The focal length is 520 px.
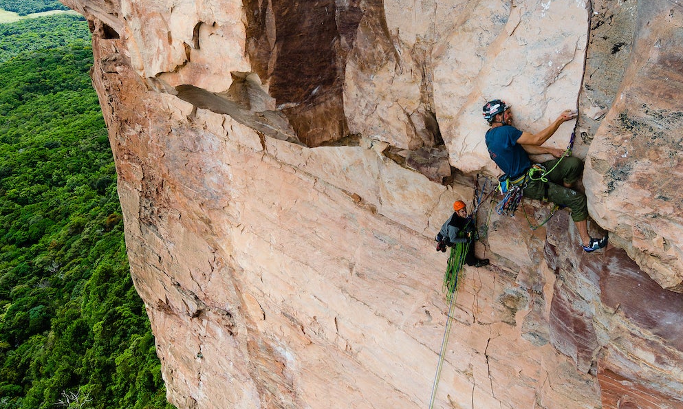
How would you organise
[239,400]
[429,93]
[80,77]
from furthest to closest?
[80,77]
[239,400]
[429,93]

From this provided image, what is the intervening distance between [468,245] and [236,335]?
4.96m

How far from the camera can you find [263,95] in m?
4.33

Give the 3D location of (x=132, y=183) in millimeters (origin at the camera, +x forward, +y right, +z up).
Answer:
(8704, -3412, 340)

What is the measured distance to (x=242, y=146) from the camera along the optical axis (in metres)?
6.58

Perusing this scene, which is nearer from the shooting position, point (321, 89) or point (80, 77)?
point (321, 89)

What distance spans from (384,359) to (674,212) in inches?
155

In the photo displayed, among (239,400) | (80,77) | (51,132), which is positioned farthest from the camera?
(80,77)

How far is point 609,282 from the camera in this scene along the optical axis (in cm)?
352

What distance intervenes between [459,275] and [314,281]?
2.07 meters

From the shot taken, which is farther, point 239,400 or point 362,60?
point 239,400

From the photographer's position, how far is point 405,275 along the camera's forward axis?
561 cm

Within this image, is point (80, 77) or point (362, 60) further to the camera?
point (80, 77)

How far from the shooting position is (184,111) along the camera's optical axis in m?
6.90

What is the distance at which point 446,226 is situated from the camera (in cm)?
462

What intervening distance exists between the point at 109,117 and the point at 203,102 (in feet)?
13.7

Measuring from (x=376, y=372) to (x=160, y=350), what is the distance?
19.9ft

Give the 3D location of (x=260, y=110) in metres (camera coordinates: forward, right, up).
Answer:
(4.48, -0.69, 0.80)

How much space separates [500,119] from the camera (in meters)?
3.58

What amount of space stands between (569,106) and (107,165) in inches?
868

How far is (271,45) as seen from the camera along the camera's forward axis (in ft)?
13.5

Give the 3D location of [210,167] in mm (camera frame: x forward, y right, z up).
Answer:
(7081, -1754, 499)

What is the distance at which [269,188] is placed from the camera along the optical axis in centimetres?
651
